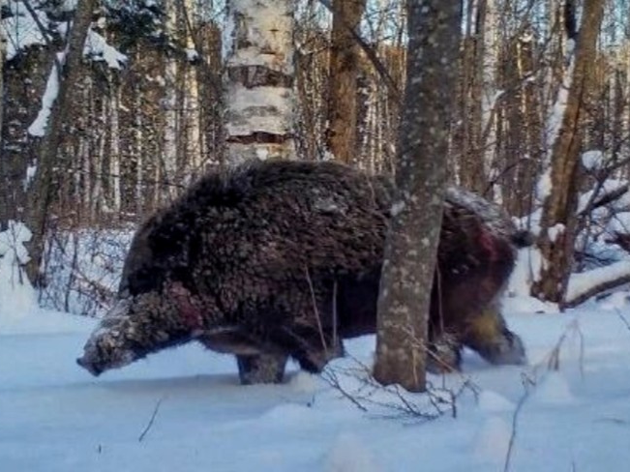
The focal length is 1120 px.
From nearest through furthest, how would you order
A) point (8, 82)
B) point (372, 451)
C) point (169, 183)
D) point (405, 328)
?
point (372, 451)
point (405, 328)
point (169, 183)
point (8, 82)

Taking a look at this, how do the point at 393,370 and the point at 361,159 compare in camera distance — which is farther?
the point at 361,159

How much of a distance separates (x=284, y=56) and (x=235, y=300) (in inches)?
98.0

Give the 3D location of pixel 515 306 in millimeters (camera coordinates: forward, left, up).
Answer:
(8667, -1540, -539)

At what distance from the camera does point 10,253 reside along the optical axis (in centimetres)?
992

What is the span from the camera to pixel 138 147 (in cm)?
3310

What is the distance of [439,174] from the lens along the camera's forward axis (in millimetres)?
3804

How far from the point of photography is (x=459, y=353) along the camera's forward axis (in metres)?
5.25

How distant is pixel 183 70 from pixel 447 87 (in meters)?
20.1

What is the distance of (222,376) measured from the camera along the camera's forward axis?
5.36 m

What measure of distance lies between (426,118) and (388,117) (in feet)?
36.9

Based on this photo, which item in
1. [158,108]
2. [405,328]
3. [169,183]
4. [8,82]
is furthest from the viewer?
[158,108]

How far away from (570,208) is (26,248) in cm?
473

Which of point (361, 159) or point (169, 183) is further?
point (361, 159)

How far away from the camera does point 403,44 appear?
1742cm

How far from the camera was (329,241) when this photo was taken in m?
4.93

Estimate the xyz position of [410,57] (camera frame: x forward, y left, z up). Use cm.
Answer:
(385, -33, 61)

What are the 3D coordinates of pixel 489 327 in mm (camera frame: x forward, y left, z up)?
(5424, -838, -440)

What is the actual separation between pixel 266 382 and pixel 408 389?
1.18 metres

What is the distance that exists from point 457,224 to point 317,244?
63 cm

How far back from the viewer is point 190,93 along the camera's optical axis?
28340mm

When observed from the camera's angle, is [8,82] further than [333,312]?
Yes

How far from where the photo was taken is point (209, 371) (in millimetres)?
5756
